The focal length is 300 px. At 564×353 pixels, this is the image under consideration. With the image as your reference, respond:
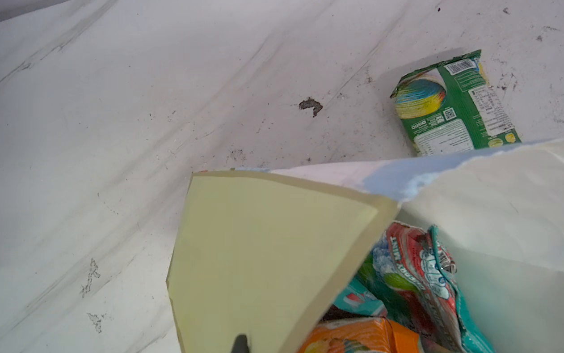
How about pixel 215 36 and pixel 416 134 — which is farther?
pixel 215 36

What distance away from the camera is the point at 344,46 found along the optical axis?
1.479ft

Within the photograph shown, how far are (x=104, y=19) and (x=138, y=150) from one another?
214 mm

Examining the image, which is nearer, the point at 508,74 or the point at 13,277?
the point at 13,277

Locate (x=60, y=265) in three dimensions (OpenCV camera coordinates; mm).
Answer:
(-307, 114, 386)

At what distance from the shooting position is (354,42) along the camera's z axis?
17.80 inches

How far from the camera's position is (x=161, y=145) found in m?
0.420

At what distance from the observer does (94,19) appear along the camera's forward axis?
1.499ft

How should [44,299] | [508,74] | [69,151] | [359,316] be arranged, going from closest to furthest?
[359,316] < [44,299] < [69,151] < [508,74]

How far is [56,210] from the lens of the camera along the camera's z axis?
0.400 metres

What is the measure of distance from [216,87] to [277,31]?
0.119m

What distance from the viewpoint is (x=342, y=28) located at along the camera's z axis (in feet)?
1.497

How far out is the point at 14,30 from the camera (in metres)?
0.453

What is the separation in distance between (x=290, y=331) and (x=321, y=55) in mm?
428

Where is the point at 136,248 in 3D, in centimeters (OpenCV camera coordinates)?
(-19.9, 9.1, 39.2)

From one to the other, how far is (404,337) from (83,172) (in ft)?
1.429

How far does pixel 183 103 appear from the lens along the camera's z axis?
0.432 metres

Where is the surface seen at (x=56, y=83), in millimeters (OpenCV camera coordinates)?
(-349, -134, 436)

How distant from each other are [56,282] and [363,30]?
0.544 meters

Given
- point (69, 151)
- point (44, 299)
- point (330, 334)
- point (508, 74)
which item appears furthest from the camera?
point (508, 74)

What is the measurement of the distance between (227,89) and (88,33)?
0.244 m

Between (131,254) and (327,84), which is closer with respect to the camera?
(131,254)

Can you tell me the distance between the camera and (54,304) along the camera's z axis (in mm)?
376
